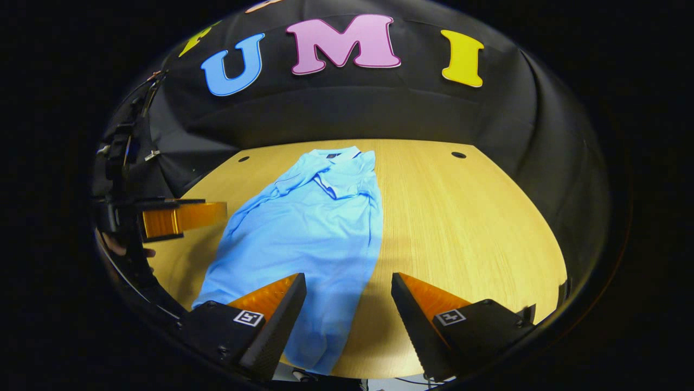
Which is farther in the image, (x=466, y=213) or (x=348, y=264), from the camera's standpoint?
(x=466, y=213)

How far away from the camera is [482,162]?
447 mm

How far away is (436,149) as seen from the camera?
0.54 metres

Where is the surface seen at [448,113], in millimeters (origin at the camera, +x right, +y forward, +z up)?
(370, 488, 362)

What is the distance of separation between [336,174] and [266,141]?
49.3 cm

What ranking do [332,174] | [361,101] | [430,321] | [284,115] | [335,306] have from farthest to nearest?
[284,115] → [361,101] → [332,174] → [335,306] → [430,321]

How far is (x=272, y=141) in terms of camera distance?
0.69m

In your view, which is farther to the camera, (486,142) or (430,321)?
(486,142)

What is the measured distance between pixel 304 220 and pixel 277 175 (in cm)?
24.6

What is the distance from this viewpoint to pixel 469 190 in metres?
0.34

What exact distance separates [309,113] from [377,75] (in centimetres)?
29.8

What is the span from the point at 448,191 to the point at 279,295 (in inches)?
15.00

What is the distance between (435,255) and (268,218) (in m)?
0.32

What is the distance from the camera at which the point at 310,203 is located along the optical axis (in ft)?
1.17

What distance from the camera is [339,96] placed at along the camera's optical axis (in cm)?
50.6

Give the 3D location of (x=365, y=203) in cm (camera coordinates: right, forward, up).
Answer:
(3.3, 33.3, -0.9)

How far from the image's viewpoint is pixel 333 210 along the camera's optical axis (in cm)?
32.7

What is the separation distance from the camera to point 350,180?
398mm

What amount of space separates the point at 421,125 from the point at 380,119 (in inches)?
6.15

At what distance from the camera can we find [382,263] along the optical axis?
0.23 metres

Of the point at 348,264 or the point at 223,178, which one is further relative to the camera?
the point at 223,178

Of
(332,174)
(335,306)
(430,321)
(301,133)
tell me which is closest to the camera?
(430,321)

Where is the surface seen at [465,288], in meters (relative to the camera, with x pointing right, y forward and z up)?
(0.164, 0.171, -0.139)
